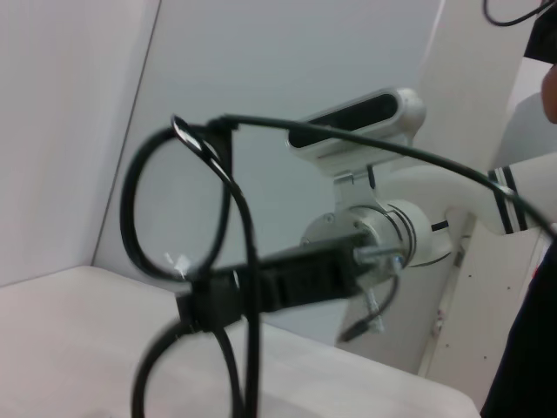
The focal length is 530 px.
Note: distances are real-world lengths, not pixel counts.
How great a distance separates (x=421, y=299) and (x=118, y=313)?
1.435m

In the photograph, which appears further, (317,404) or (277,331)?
(277,331)

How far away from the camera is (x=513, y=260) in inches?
73.63

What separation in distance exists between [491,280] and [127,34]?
158.8 cm

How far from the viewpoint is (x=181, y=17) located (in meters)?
0.781

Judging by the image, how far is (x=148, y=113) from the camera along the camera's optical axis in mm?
798

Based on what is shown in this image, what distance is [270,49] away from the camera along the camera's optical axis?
75.3cm

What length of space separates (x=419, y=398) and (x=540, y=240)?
4.604ft

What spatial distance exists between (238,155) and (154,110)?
0.483 feet

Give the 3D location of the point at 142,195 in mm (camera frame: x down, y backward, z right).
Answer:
(-24, -808, -199)

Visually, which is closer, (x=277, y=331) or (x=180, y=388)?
(x=180, y=388)

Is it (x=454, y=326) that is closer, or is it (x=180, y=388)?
(x=180, y=388)

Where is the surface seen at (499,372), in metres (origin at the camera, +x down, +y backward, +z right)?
(0.338, -1.122, 0.476)

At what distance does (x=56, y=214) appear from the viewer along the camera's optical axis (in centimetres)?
68.4

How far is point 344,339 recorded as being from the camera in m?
0.773

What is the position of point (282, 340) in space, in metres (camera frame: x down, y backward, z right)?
(0.178, -0.733, 0.013)

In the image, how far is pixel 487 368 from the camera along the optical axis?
6.266 ft

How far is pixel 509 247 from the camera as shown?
1.873 m

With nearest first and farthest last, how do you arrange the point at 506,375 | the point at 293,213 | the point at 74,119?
the point at 74,119, the point at 293,213, the point at 506,375

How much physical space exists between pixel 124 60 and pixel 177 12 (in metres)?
0.110

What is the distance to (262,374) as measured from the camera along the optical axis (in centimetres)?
59.6

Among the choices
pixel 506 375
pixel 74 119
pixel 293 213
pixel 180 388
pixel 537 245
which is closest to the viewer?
pixel 180 388

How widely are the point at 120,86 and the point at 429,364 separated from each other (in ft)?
5.313
